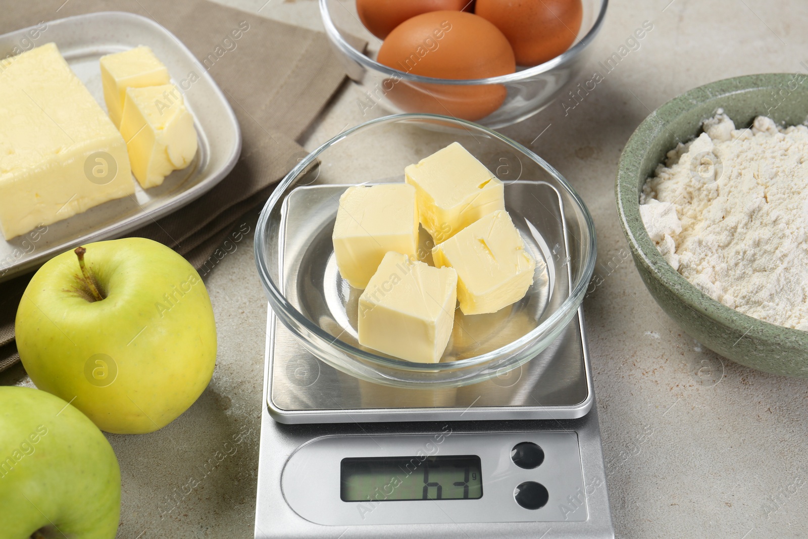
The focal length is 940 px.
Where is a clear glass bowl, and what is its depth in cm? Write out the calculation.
Position in the image: (337, 300)
Endpoints: (254, 242), (594, 262)
Apparent size = √((594 - 254)² + (262 - 242)²) = 341 px
Real size ≈ 13.3 cm
Distance from the camera = focal length × real size / apparent size = 940 × 13.3 / 341 = 36.7 cm
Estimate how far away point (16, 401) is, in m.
0.290
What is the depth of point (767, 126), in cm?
38.3
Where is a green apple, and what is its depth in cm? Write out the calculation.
Position in the image: (119, 333)
Endpoints: (29, 284), (208, 381)
Apparent size = √((208 - 29)² + (381 - 284)²) = 204 px
Real size ≈ 6.9 cm
Distance from the camera = focal length × real size / apparent size = 940 × 6.9 / 204 = 31.8 cm
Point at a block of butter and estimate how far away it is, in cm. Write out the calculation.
Position in the image: (408, 308)
Endpoints: (402, 358), (416, 261)
Apparent size = √((416 - 402)² + (358 - 261)²) = 98 px
Real size ≈ 3.4 cm
Distance from the camera = focal length × real size / apparent size = 940 × 3.4 / 98 = 32.6 cm
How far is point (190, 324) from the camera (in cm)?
32.4
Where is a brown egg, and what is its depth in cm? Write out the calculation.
Position in the image: (448, 60)
Endpoints: (378, 55), (512, 71)
Apparent size = √((512 - 378)² + (71 - 55)²) = 135 px
Real size ≈ 5.8 cm
Distance from the camera = focal length × real size / apparent size = 940 × 5.8 / 135 = 40.4 cm
